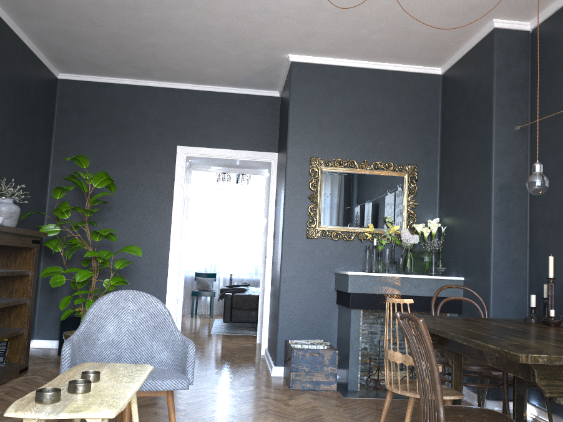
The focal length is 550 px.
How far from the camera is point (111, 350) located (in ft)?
9.78

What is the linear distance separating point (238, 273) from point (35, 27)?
6.50 meters

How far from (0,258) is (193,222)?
241 inches

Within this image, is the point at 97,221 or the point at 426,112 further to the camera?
the point at 97,221

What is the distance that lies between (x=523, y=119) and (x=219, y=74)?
123 inches

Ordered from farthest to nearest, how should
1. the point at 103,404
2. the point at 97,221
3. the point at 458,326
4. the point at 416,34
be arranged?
the point at 97,221
the point at 416,34
the point at 458,326
the point at 103,404

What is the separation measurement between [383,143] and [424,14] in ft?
4.45

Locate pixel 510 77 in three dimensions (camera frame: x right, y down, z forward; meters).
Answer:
(1.80, -1.05, 4.32)

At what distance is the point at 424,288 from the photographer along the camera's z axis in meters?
4.61

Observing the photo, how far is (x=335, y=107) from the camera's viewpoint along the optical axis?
17.4ft

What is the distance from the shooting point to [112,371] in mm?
2162

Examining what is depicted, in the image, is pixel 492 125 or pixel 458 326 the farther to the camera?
pixel 492 125

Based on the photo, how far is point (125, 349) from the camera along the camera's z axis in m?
3.02

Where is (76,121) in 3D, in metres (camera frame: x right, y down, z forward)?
(-2.28, -1.00, 6.20)

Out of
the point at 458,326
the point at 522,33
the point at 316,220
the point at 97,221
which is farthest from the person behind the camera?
the point at 97,221

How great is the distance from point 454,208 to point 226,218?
21.0 ft

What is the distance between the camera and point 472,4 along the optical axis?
4113 mm

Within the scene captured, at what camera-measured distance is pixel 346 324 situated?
4751mm

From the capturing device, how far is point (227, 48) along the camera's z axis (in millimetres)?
5218

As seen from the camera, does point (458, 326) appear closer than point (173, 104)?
Yes

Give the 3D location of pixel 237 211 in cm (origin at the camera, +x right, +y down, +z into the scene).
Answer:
(-86, 1, 1083)

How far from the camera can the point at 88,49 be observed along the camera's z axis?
545 centimetres

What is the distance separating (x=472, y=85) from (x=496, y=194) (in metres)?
1.06
